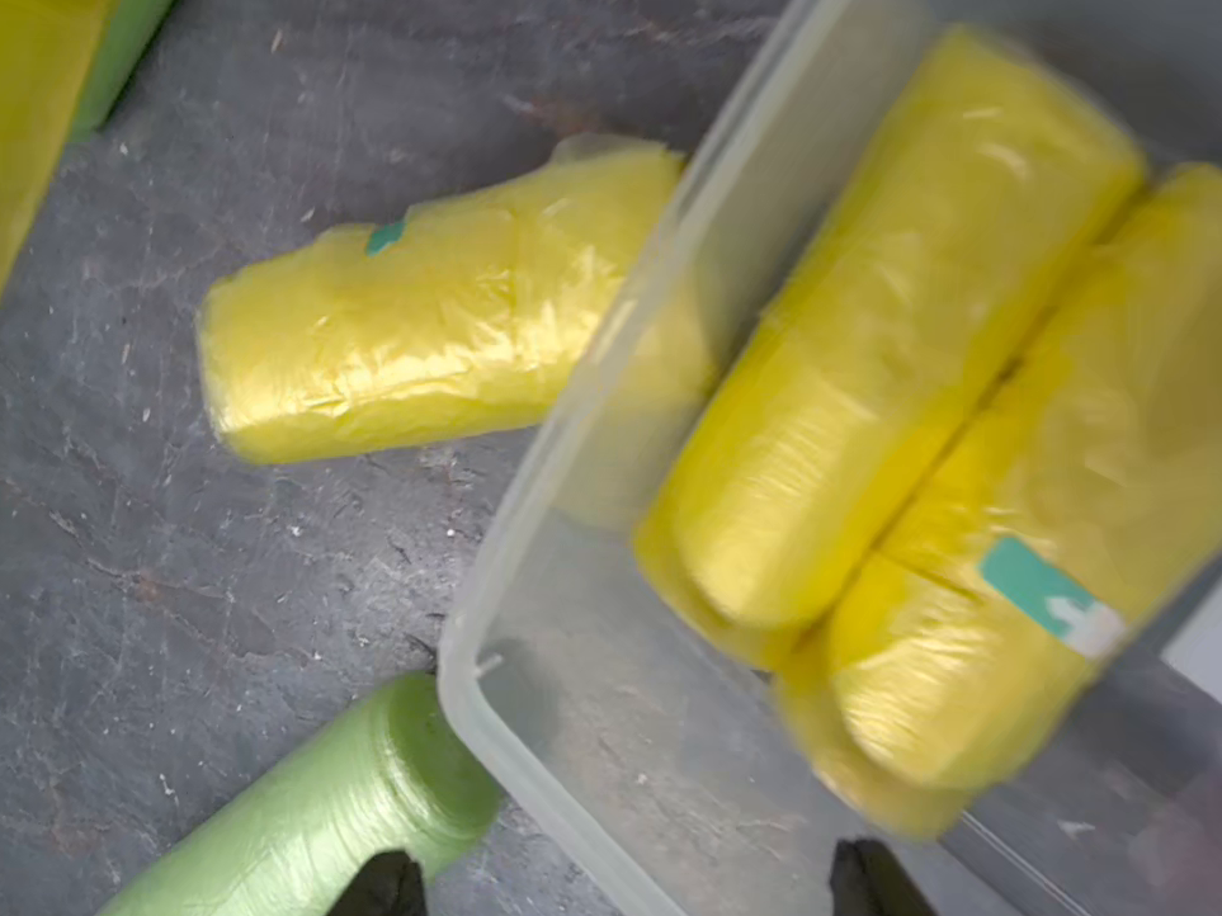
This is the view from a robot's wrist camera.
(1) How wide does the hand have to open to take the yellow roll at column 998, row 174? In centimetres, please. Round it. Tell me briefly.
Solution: Looks like 5 cm.
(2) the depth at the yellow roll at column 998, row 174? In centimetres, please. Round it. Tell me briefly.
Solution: Somewhere near 17 cm.
